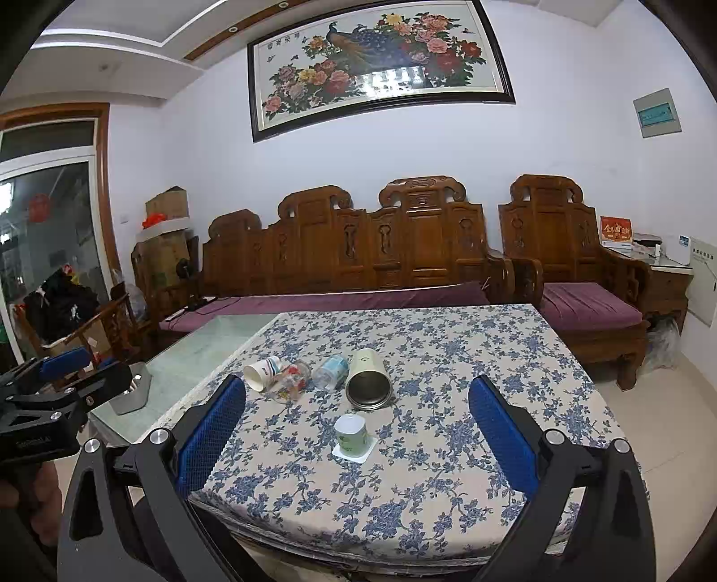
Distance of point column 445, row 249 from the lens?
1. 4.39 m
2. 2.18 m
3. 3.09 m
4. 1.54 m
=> 4.
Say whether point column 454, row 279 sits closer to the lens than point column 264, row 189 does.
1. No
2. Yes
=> 2.
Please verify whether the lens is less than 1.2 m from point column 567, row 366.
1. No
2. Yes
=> 2.
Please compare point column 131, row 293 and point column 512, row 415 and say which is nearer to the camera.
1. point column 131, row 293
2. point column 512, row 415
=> 2.
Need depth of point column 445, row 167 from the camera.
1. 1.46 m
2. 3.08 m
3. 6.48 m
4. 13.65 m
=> 1.
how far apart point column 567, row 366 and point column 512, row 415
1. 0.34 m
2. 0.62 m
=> 2.
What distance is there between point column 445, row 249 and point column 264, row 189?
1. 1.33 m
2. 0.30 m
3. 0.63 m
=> 1.
